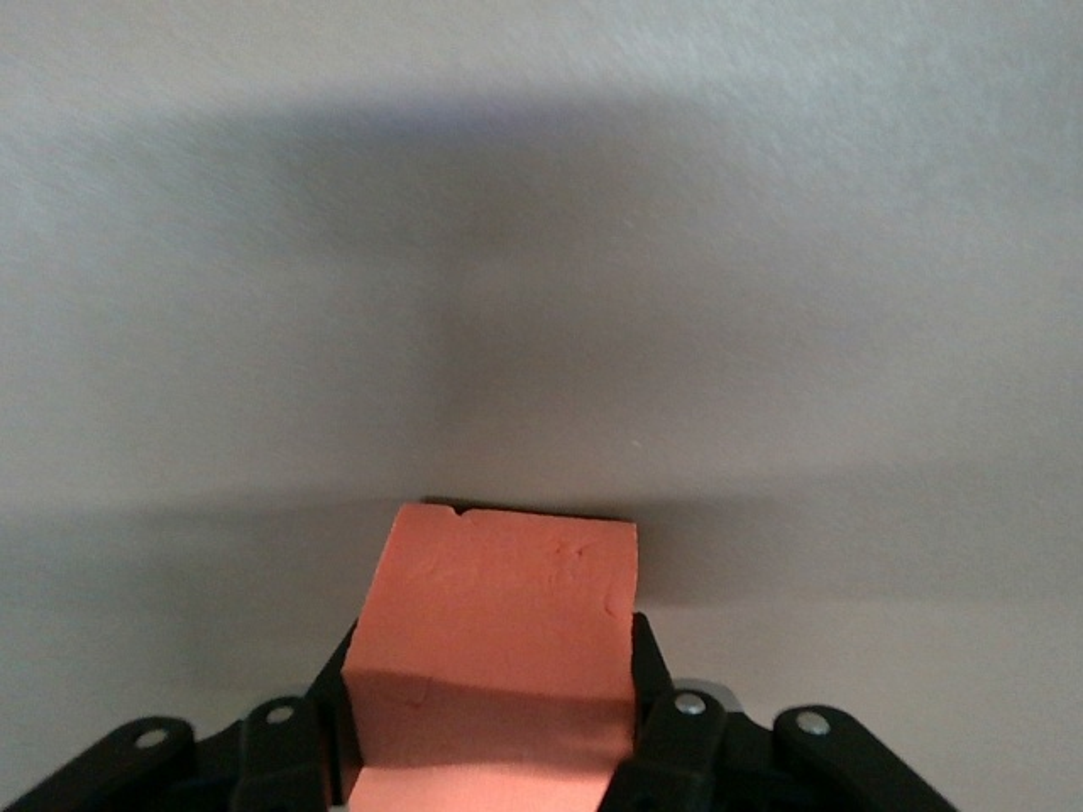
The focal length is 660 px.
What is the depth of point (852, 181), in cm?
12.8
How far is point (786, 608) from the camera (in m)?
0.165
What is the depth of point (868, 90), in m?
0.121
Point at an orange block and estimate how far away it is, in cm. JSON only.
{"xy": [486, 672], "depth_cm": 12.4}
